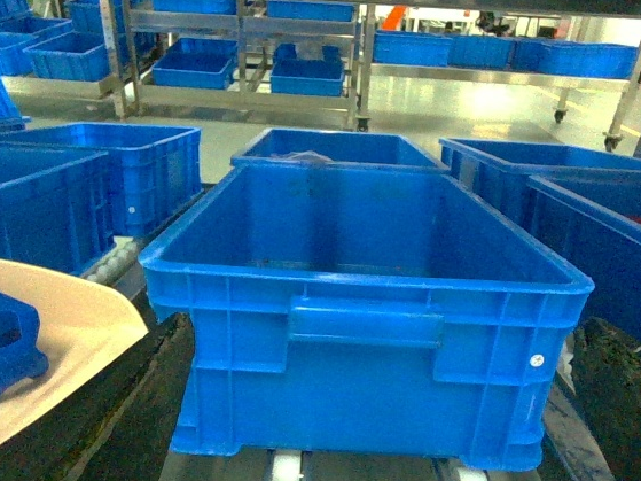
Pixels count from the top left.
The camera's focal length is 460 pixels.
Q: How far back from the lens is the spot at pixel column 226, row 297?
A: around 31.3 cm
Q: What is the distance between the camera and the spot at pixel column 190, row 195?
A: around 105.8 cm
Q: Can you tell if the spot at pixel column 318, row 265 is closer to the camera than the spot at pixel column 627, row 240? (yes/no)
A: no
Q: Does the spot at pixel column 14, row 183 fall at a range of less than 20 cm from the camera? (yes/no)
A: no
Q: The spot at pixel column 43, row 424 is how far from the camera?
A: around 6.8 cm
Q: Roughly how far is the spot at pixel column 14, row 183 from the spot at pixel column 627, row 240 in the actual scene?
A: around 68.7 cm
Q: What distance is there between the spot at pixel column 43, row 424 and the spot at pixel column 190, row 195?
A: around 103.2 cm
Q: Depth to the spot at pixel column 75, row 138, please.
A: around 106.4 cm
